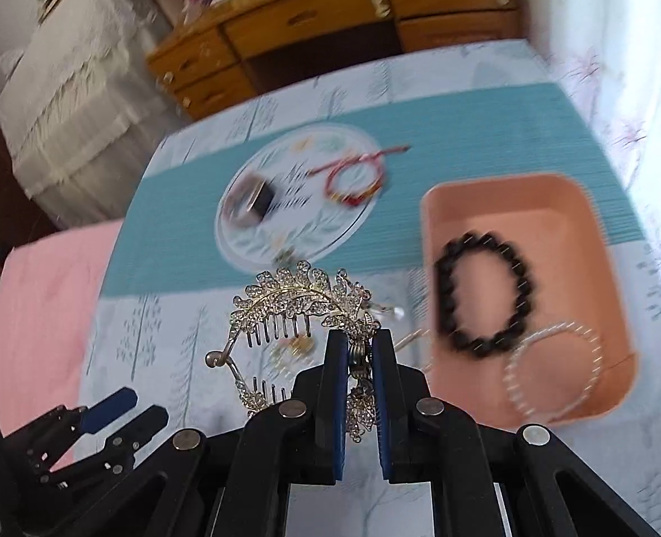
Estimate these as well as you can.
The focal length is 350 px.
Would the tray at (509, 204) be more than 500mm from the camera in this shot? No
Would the point at (123, 496) be more than 24mm from the camera in this shot? Yes
Would the point at (492, 152) be more than 130mm from the camera in this shot? Yes
Would the gold leaf-shaped hair comb at (297, 304) be more than 200mm from the camera in this shot? No
Would the point at (290, 23) be more than 2000mm from the camera in this shot? No
